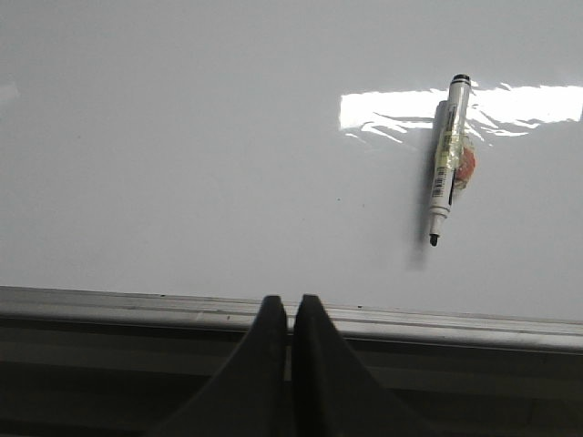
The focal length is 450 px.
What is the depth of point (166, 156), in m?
0.353
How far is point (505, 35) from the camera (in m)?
0.383
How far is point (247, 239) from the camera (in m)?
0.331
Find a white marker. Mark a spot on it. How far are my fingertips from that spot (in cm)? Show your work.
Where the fingertips would meet: at (290, 327), depth ≈ 11.6 cm
White marker: at (448, 154), depth ≈ 32.5 cm
Forward = object depth − fingertip depth = 32.5 − 11.6 = 20.9 cm
Right of the fingertips ≈ 11.3 cm
Down from the fingertips ≈ -6.6 cm
Straight-line distance = √(forward² + right² + down²) = √(20.9² + 11.3² + (-6.6)²) = 24.7 cm
